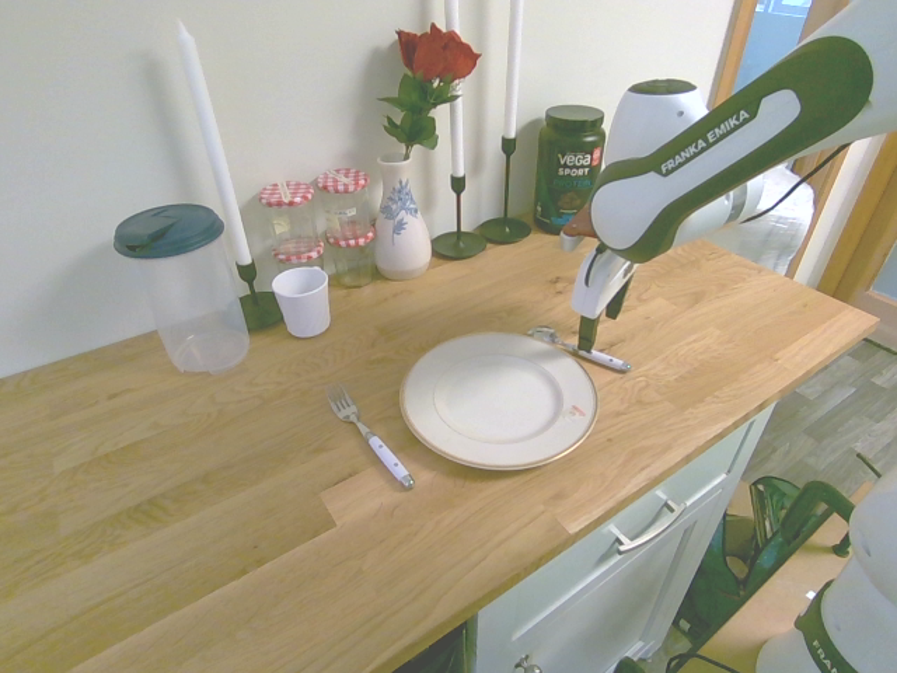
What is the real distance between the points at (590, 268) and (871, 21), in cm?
32.5
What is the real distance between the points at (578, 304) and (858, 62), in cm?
36.5
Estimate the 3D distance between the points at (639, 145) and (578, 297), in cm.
18.3
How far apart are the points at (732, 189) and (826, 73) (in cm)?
10.0
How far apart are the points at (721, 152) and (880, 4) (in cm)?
11.9
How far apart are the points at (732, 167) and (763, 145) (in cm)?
2.6
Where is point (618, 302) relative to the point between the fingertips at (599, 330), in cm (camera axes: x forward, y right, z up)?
0.1, 2.9, 4.1
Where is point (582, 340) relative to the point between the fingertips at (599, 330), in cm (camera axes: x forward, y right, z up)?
-3.7, -3.4, -1.4
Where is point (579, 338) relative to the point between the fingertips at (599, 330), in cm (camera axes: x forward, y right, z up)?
-3.5, -3.7, -1.2
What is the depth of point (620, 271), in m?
0.684
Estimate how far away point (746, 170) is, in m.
0.411
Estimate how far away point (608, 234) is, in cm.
52.4
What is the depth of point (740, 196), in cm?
52.1
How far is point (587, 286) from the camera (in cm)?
64.7
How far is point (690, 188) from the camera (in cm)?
44.9
